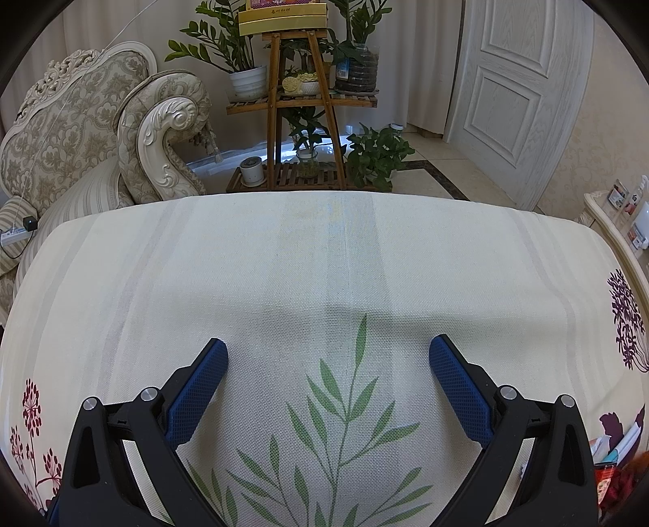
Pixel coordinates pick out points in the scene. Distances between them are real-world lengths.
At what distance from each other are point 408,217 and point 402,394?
111 millimetres

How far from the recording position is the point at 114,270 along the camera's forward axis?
13.8 centimetres

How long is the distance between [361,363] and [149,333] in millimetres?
117

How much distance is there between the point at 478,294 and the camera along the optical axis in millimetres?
124

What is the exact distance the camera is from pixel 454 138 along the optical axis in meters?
1.523

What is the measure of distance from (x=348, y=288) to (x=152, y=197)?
0.764 metres

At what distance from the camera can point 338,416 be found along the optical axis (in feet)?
0.304

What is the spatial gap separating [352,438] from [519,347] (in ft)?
0.333

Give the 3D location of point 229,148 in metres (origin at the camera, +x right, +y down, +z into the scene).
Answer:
(-0.605, -0.767, 1.314)

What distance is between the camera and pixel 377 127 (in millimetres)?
1524

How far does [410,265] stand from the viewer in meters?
0.136

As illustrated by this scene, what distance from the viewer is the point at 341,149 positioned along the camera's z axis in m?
1.011

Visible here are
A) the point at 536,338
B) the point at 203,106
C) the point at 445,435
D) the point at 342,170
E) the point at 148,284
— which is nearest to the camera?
the point at 445,435

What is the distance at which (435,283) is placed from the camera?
0.129 metres

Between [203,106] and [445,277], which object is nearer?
[445,277]

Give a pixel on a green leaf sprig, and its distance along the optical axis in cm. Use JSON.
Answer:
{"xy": [345, 405], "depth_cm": 9.5}

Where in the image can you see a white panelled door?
(515, 93)

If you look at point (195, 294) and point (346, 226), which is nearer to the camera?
point (195, 294)

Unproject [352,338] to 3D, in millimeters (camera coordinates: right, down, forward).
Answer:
(12, 31, 113)
